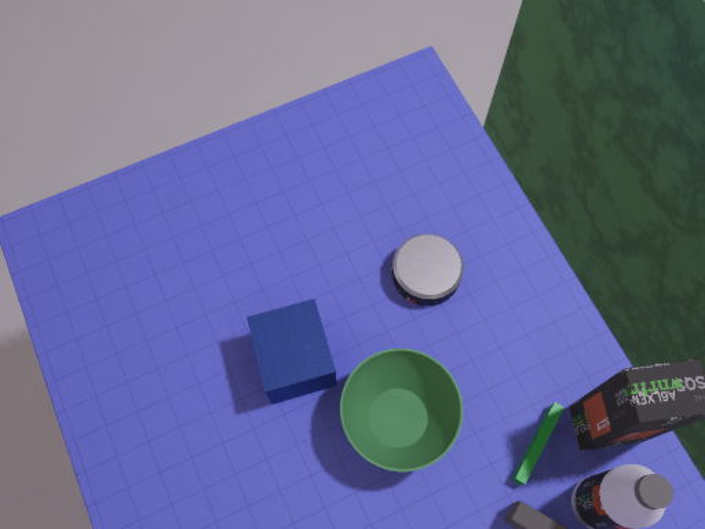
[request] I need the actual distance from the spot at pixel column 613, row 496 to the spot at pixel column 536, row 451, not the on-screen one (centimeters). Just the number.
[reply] 12.5
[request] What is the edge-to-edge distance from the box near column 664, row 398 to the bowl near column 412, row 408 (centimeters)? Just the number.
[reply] 13.3
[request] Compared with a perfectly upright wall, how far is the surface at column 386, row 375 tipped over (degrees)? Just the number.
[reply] 32
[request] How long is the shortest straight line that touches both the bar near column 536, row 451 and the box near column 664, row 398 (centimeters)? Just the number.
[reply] 1.2
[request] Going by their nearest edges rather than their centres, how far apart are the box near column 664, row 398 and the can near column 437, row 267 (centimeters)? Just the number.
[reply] 18.5
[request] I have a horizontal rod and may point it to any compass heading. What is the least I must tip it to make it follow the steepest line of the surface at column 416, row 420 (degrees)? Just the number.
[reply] 0
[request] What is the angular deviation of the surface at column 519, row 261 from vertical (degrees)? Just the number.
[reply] 90
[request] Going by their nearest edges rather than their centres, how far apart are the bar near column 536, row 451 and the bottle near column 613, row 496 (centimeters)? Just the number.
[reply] 5.2
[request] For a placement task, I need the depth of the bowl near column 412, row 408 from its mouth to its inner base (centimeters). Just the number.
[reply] 5.9
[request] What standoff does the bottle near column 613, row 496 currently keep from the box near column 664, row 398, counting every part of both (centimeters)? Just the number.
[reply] 2.9
